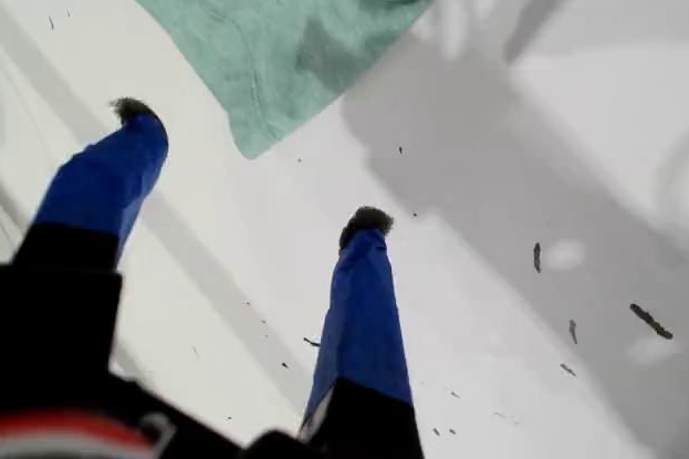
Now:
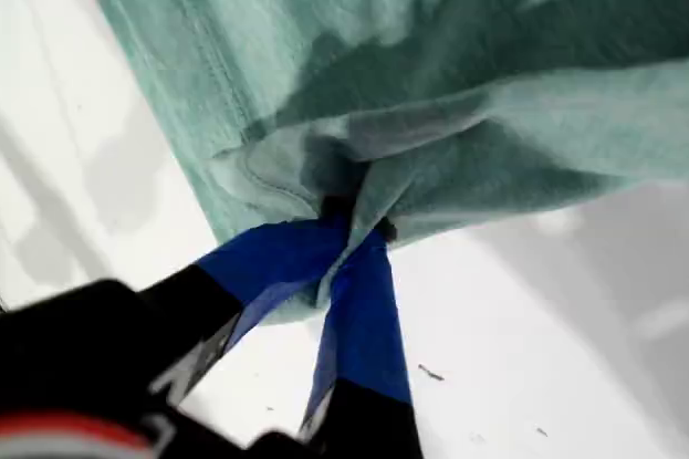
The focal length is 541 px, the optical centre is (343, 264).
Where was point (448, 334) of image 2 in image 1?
[301, 287]
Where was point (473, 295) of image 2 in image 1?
[301, 245]
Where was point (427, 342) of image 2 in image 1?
[293, 299]
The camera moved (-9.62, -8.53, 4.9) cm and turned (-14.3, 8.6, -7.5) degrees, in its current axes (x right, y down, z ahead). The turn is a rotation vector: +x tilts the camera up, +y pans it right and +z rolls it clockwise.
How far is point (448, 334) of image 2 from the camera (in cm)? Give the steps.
Same point in image 1: (301, 287)
Lens distortion: small
Without the rotation = (301, 287) rotated by (14.3, -8.6, 7.5) degrees = (222, 138)
Disparity in x = 222 - 448 = -226 px
Pixels from centre = 222 - 343 = -121 px
Depth = (focal length * move right - pixels from centre * move ahead) / disparity = (541 * (-9.62) - (-121) * 4.9) / (-226) = (-5204.42 - (-592.9)) / (-226) = -4611.52 / (-226) = 20.4 cm
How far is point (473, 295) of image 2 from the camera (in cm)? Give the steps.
Same point in image 1: (301, 245)
Lens distortion: small
Without the rotation = (301, 245) rotated by (14.3, -8.6, 7.5) degrees = (226, 92)
Disparity in x = 226 - 473 = -247 px
Pixels from centre = 226 - 343 = -117 px
Depth = (focal length * move right - pixels from centre * move ahead) / disparity = (541 * (-9.62) - (-117) * 4.9) / (-247) = (-5204.42 - (-573.3)) / (-247) = -4631.12 / (-247) = 18.7 cm
